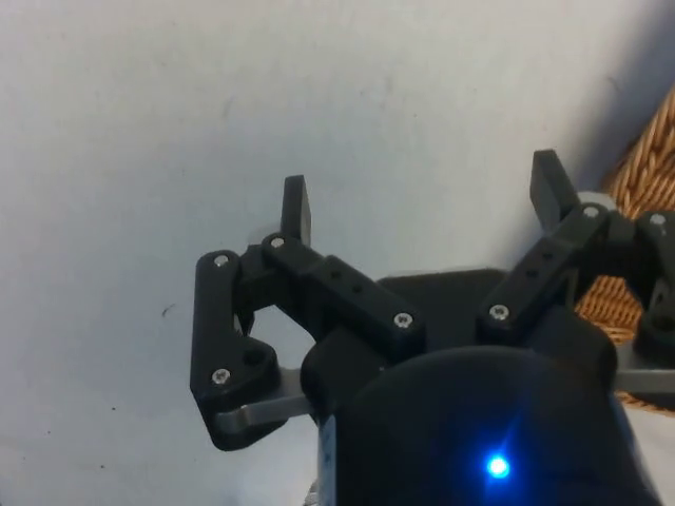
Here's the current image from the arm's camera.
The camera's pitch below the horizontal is 53°.
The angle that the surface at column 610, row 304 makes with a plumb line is 83°.
